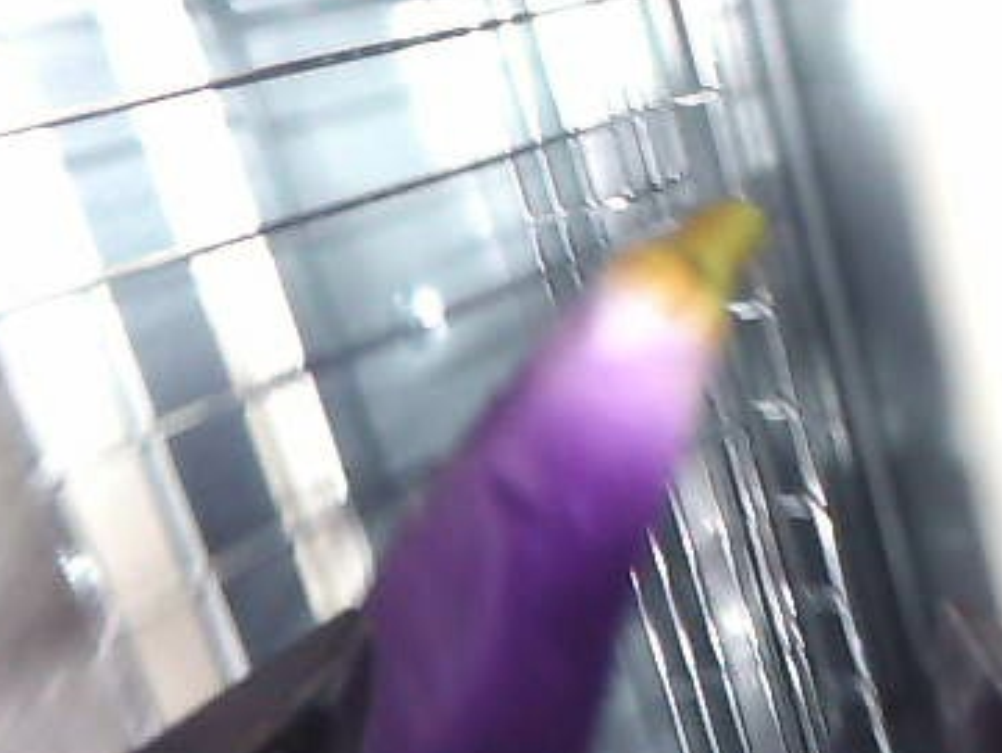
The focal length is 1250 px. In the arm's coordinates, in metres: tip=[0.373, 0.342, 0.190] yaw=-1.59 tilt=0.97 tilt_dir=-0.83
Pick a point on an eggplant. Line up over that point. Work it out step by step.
Eggplant: pixel (534, 604)
Where the gripper would land: (6, 641)
Gap right in the picture ≈ 0.029 m
Gap up in the picture ≈ 0.006 m
Picture right, in the arm's axes = (cos(yaw), sin(yaw)) = (cos(-1.59), sin(-1.59)) = (-0.019, -1.000)
Picture up, in the arm's axes = (-sin(yaw), cos(yaw)) = (1.000, -0.019)
Move = gap right * picture right + gap up * picture up = 0.029 * (-0.019, -1.000) + 0.006 * (1.000, -0.019) = (0.005, -0.029) m
New position = tip + move = (0.373, 0.342) + (0.005, -0.029) = (0.378, 0.313) m
Length of the move = sqrt(0.005^2 + (-0.029)^2) = 0.029 m
Lined up to begin with (within 0.02 m)? 0.029 >= 0.02, so no
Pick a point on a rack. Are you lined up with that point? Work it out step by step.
Rack: pixel (797, 604)
Where the gripper would land: (6, 641)
Gap right in the picture ≈ 0.176 m
Gap up in the picture ≈ 0.011 m
Picture right, in the arm's axes = (cos(yaw), sin(yaw)) = (cos(-1.59), sin(-1.59)) = (-0.019, -1.000)
Picture up, in the arm's axes = (-sin(yaw), cos(yaw)) = (1.000, -0.019)
Move = gap right * picture right + gap up * picture up = 0.176 * (-0.019, -1.000) + 0.011 * (1.000, -0.019) = (0.008, -0.176) m
New position = tip + move = (0.373, 0.342) + (0.008, -0.176) = (0.381, 0.166) m
Length of the move = sqrt(0.008^2 + (-0.176)^2) = 0.176 m
Lined up (within 0.02 m)? 0.176 >= 0.02, so no
